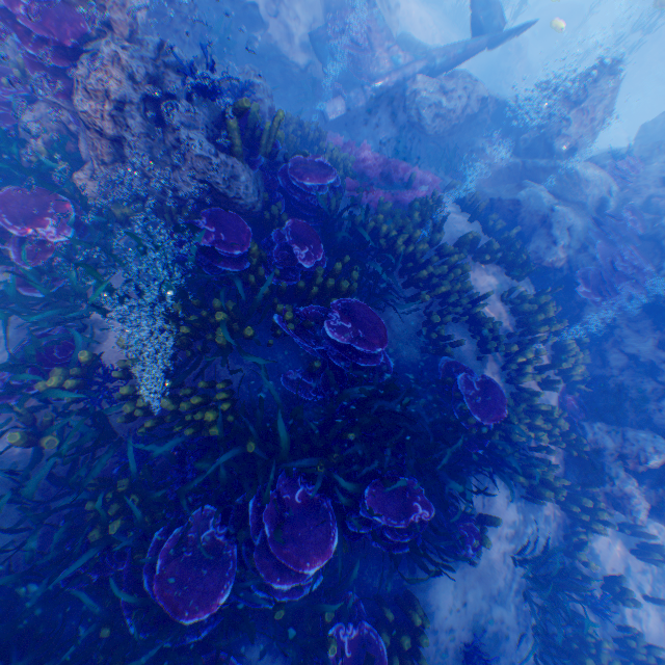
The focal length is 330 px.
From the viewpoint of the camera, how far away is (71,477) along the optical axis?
4.04 meters

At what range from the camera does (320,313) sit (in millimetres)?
5059

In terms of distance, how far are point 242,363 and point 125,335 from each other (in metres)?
1.87

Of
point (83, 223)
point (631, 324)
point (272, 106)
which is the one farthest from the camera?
point (631, 324)

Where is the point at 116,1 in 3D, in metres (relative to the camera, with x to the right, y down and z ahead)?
(-3.11, -4.78, 4.80)

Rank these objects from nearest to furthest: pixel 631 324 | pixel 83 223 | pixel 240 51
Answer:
pixel 83 223 → pixel 631 324 → pixel 240 51

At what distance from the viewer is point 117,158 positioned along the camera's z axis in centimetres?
494

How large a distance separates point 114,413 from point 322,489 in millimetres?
3274

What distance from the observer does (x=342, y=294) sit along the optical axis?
580 centimetres

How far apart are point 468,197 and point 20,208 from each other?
32.6 ft

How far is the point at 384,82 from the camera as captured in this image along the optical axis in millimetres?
12078

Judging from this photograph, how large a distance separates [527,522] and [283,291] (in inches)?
281

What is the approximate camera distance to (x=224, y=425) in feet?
15.3

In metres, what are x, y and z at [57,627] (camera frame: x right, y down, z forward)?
(-3.35, 3.59, 4.05)

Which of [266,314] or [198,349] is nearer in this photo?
[198,349]

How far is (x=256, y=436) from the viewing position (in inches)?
179

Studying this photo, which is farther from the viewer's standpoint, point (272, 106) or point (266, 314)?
point (272, 106)

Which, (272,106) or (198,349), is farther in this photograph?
(272,106)

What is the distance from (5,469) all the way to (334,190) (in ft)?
23.1

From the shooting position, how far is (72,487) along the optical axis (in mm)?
4520

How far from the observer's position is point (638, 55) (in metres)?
29.8

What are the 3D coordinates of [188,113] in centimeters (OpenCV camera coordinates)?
(-196, -297, 452)

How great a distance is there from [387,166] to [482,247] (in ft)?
12.7
